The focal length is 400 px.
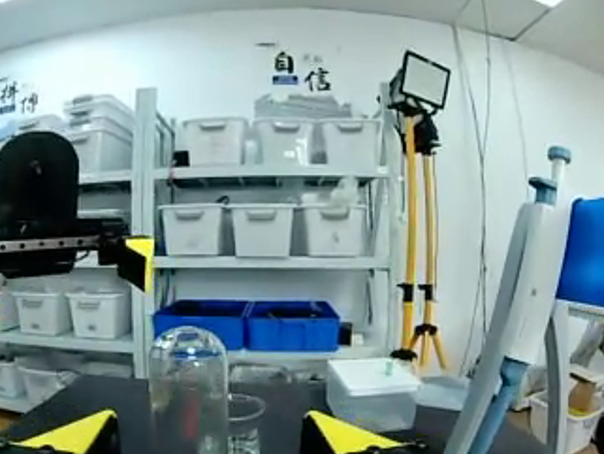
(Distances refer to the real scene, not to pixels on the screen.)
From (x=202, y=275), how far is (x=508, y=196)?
6.978 ft

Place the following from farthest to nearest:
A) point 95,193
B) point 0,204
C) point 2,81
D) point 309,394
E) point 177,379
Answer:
1. point 2,81
2. point 95,193
3. point 309,394
4. point 0,204
5. point 177,379

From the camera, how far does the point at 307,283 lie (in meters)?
2.33

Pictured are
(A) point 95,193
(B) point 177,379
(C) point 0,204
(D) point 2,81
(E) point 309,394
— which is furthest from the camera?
(D) point 2,81

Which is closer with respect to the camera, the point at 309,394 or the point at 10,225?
the point at 10,225

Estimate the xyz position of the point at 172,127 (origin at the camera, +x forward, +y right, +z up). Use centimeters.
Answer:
(222.3, -74.5, 60.8)

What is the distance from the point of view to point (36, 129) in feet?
5.70

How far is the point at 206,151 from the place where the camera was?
178.9 centimetres

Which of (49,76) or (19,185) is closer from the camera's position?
(19,185)

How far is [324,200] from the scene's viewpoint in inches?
69.94

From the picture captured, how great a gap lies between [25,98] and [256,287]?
2.13m

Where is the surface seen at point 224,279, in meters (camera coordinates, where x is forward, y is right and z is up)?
(2.290, -0.452, -0.308)

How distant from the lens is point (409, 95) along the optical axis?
1.62m

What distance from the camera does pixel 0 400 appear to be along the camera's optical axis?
5.262ft

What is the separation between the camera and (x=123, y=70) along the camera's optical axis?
7.626 feet

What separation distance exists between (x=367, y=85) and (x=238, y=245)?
144.0 centimetres

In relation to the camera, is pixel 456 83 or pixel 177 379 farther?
pixel 456 83

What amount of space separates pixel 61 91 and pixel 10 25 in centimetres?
69.9

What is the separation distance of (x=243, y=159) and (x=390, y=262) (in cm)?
83.6

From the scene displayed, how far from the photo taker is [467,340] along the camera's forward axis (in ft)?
7.85

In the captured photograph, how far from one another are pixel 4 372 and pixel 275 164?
6.135ft

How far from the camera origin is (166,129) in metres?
2.10

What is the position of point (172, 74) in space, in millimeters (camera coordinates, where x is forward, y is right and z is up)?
(2349, -790, 1011)
